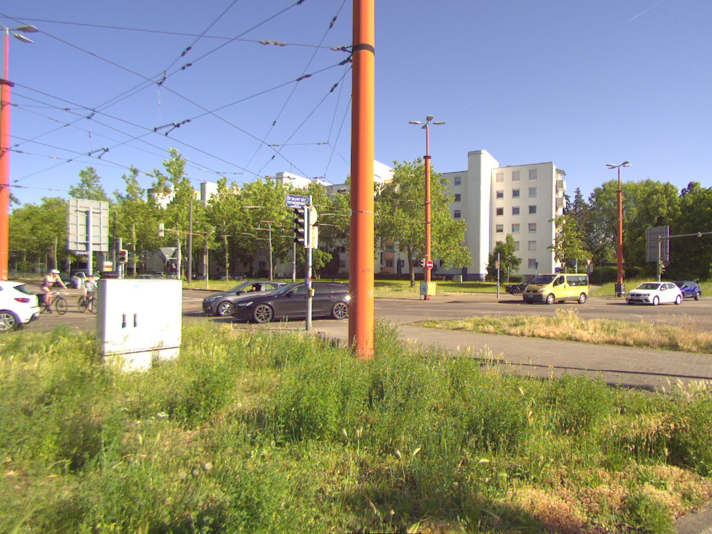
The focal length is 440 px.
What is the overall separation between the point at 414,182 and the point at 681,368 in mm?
53837

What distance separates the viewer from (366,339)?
25.2ft

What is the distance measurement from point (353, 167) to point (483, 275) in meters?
63.7

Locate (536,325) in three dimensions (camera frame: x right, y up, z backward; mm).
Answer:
(4854, -1521, -11492)

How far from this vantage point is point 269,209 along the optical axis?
5494cm

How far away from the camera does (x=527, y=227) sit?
69315 millimetres

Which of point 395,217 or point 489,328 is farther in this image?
point 395,217

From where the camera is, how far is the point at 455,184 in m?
75.9

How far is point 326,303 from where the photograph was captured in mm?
16707

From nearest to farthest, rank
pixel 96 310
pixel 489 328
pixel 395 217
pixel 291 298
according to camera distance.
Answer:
pixel 96 310, pixel 489 328, pixel 291 298, pixel 395 217

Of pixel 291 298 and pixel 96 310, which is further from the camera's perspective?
pixel 291 298

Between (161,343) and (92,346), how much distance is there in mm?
985

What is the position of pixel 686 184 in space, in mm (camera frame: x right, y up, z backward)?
(58220, 13941, -73382)

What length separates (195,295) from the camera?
31907 millimetres

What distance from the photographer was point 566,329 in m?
11.0

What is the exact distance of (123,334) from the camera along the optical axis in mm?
6906

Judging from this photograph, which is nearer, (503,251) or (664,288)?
(664,288)

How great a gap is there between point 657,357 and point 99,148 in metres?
16.5

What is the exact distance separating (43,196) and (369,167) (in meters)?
74.5

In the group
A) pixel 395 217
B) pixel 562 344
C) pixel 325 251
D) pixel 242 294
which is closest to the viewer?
pixel 562 344

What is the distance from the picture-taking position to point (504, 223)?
2803 inches

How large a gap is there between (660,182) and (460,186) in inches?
1387

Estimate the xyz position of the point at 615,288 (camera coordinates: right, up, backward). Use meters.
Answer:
(25.41, -2.04, -41.28)
